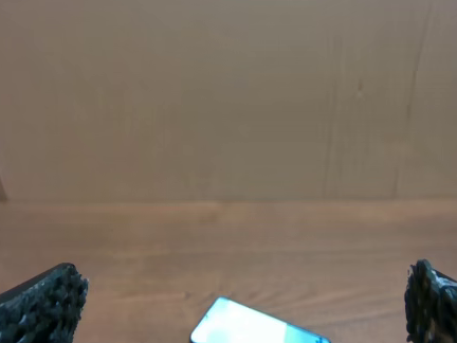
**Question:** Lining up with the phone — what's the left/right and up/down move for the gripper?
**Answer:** It needs 1.7 cm to the left and 30.1 cm down.

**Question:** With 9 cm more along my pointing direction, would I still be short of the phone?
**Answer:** Yes

